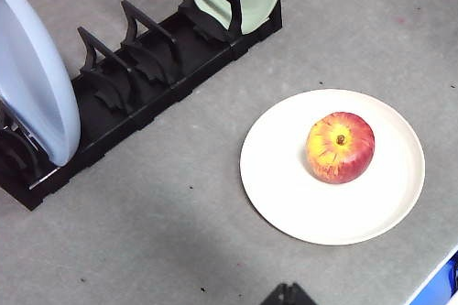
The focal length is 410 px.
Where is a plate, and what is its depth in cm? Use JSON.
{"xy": [312, 210], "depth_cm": 45.2}
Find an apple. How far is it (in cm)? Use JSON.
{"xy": [341, 139], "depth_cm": 43.8}
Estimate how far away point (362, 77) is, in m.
0.540
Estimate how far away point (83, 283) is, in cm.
43.1
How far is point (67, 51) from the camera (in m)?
0.585
